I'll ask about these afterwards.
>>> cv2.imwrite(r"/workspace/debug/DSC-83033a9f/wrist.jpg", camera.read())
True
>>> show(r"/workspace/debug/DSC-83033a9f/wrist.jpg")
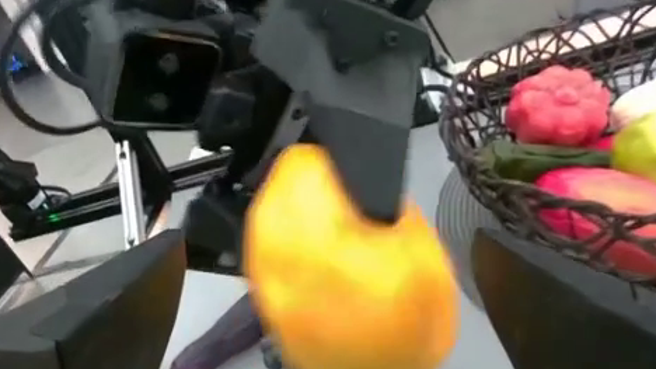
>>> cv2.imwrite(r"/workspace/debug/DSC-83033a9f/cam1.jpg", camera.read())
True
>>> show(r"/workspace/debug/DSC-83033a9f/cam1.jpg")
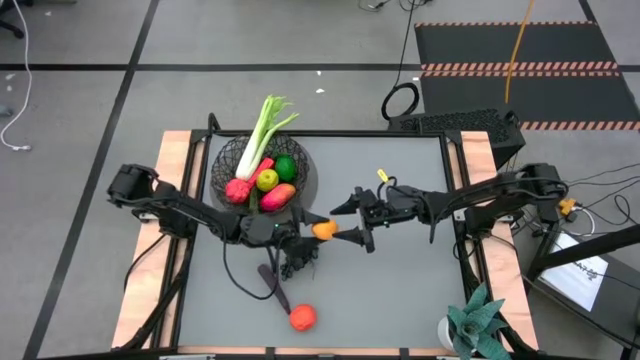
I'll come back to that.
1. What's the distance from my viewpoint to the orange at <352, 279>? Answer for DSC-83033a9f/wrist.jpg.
Around 11.2 centimetres.
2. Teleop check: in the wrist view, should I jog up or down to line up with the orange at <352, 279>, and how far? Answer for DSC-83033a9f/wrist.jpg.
1.0 centimetres down.
